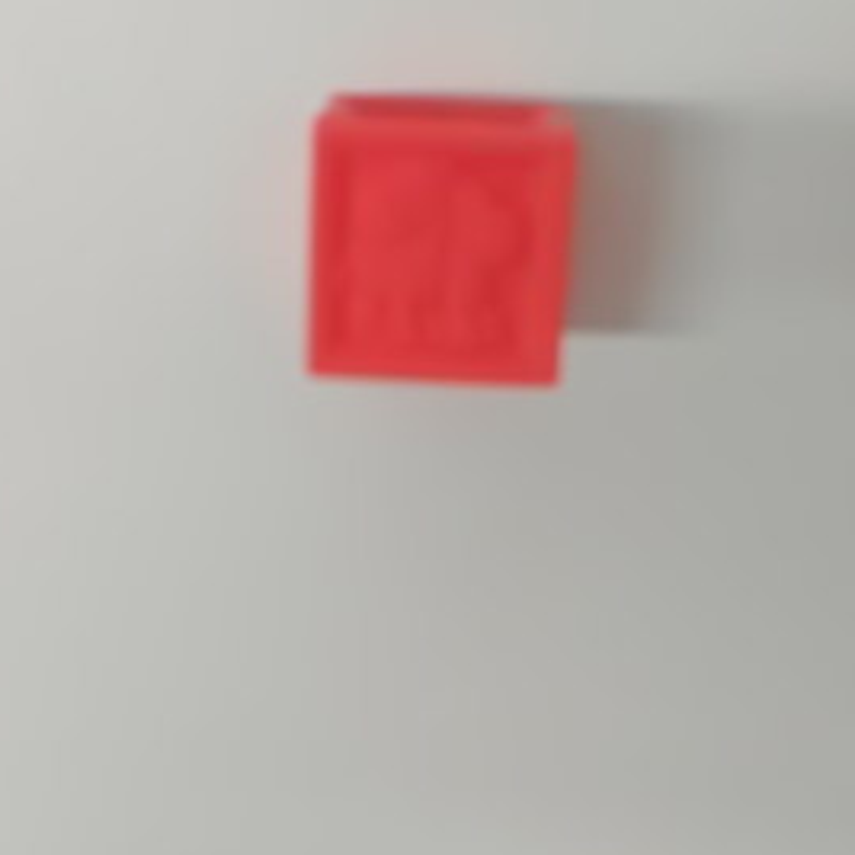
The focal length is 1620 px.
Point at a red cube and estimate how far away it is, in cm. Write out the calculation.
Pixel: (437, 190)
Endpoints: (314, 232), (567, 247)
Size in the image = √((567 − 314)² + (247 − 232)²) = 253 px
Real size ≈ 5.2 cm
Depth = focal length × real size ÷ size in the image = 1620 × 5.2 ÷ 253 = 33.3 cm
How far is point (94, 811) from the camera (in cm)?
42.4
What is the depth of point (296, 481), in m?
0.398
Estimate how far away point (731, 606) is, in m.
0.407
